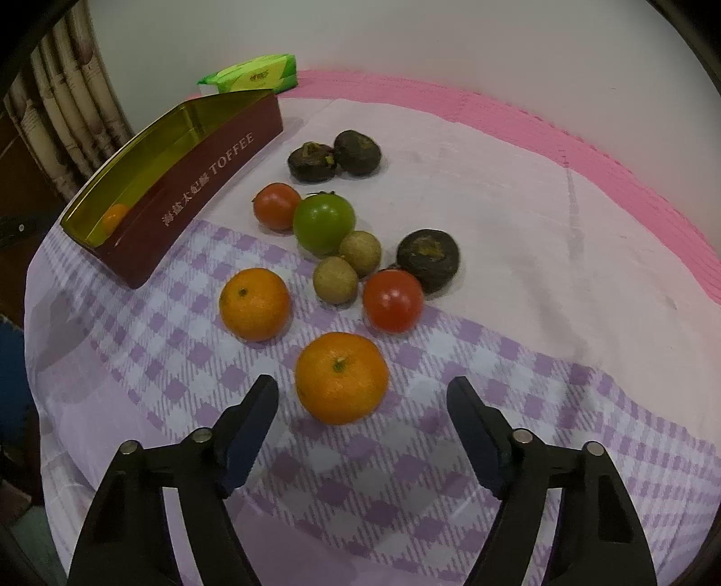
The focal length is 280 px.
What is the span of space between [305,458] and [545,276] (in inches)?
7.24

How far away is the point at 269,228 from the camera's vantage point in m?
0.175

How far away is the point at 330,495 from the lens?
109 mm

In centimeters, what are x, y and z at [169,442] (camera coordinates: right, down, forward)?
(-10.5, 7.5, 11.2)

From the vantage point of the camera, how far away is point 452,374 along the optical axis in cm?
13.5

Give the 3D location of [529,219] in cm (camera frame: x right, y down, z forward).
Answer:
(13.4, -6.9, 18.5)

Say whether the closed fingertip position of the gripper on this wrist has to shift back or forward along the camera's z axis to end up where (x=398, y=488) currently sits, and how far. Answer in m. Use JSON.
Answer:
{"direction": "back", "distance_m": 0.019}

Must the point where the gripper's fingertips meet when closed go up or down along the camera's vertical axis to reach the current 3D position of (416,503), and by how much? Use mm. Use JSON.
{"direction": "down", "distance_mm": 57}

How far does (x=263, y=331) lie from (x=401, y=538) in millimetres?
124

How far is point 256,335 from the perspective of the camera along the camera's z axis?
13.1cm

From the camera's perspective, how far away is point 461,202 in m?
0.192

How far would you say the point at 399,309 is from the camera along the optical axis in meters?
0.128

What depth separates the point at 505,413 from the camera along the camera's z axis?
124mm

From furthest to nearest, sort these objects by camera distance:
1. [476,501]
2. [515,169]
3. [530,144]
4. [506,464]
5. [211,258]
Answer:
[530,144]
[515,169]
[211,258]
[476,501]
[506,464]

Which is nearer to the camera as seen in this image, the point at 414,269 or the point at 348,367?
the point at 348,367

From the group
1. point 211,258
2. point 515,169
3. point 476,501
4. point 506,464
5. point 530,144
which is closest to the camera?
point 506,464

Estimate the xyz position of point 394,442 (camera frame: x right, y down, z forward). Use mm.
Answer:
(16, 65, 121)

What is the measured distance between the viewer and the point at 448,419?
12.5 cm

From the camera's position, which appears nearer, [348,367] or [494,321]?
[348,367]

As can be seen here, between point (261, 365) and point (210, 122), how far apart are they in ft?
1.145

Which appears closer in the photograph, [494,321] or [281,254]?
[494,321]

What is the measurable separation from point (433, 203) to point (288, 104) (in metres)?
0.273

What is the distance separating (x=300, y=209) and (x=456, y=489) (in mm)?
171

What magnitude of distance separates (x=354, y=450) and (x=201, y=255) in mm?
162

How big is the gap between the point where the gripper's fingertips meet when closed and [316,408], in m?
0.030

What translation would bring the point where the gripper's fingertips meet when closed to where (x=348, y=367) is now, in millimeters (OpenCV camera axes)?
(-6, -13, -23)

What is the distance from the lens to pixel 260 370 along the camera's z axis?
0.450ft
